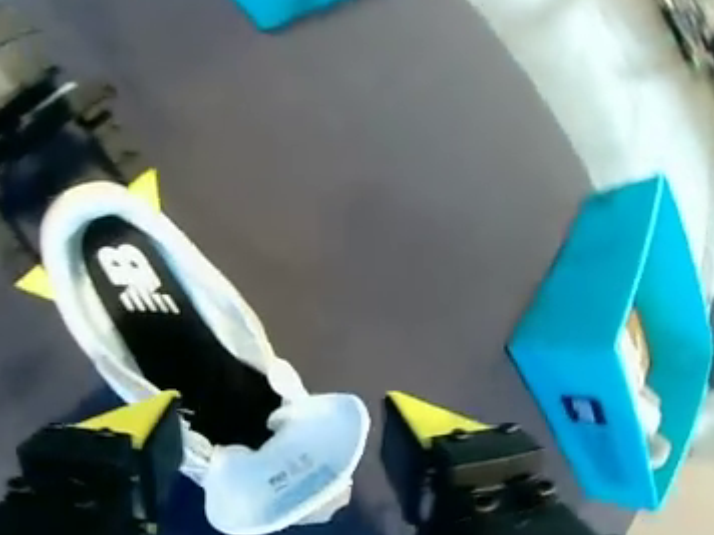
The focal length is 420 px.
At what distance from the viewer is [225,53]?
12.98 inches

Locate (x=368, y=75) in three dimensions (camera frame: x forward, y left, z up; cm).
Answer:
(40.0, -1.6, 19.5)

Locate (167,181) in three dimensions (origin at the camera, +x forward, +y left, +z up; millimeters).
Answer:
(297, 145, 66)

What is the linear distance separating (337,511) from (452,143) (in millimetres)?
388

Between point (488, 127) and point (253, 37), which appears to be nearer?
point (253, 37)

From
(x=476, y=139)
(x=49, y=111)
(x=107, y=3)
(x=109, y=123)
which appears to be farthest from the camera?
(x=476, y=139)

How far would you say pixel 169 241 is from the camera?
223mm

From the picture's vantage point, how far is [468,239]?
0.435 meters

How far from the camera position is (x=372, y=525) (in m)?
0.351

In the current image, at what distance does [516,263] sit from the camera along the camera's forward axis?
0.470 metres

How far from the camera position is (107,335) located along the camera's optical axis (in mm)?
226

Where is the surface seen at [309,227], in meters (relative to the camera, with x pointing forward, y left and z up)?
(0.350, 0.039, 0.034)

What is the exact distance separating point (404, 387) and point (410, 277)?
0.102 metres

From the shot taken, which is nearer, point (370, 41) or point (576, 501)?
point (370, 41)

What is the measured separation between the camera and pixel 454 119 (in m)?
0.450

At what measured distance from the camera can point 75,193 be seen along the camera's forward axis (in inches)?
6.63

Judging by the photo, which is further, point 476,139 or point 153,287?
point 476,139

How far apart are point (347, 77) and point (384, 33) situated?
3.54 inches

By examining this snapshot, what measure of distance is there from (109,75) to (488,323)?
0.438 meters

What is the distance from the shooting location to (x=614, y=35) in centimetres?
104.6

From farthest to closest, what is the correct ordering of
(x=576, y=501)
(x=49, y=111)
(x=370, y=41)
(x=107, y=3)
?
(x=576, y=501) > (x=370, y=41) > (x=107, y=3) > (x=49, y=111)

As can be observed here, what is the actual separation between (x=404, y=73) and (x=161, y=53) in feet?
0.832

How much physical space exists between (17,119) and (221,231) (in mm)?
180
